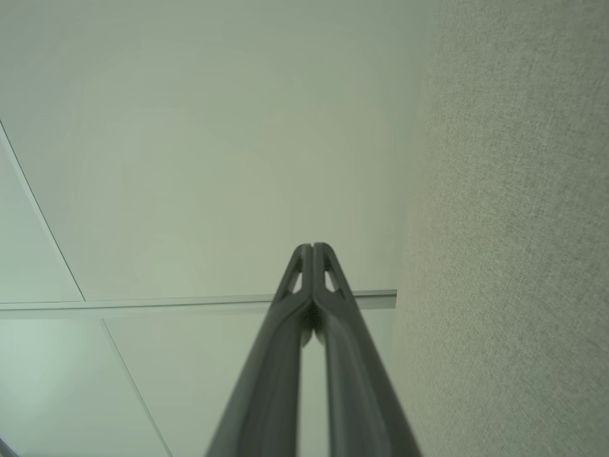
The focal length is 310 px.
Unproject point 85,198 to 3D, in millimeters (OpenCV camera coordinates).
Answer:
(-378, -51, 531)

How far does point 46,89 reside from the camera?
0.451 meters

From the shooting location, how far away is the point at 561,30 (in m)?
0.137

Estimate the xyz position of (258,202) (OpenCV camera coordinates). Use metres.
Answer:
(-0.075, -0.043, 0.510)

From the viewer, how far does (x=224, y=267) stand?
1.883 feet

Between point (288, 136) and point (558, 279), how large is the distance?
0.385 m

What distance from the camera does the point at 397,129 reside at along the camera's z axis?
479 mm

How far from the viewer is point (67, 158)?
500 millimetres

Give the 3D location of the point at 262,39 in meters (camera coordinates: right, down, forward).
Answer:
(-0.056, -0.255, 0.416)

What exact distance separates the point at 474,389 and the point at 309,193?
13.80 inches

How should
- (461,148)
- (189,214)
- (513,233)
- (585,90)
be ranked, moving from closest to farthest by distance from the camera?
1. (585,90)
2. (513,233)
3. (461,148)
4. (189,214)

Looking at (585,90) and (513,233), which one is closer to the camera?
(585,90)

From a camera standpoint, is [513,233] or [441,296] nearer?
[513,233]

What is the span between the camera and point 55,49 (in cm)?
42.8

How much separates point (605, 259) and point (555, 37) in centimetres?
10.3

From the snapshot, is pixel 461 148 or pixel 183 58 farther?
pixel 183 58

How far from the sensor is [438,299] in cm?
26.6

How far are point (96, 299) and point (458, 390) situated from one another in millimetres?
675

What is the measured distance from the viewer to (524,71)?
0.160 m

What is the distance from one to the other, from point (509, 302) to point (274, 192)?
14.75 inches

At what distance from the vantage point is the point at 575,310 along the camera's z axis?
140 mm

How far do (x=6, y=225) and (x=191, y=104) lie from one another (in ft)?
1.505

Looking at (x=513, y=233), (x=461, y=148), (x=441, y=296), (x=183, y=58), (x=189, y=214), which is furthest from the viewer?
(x=189, y=214)
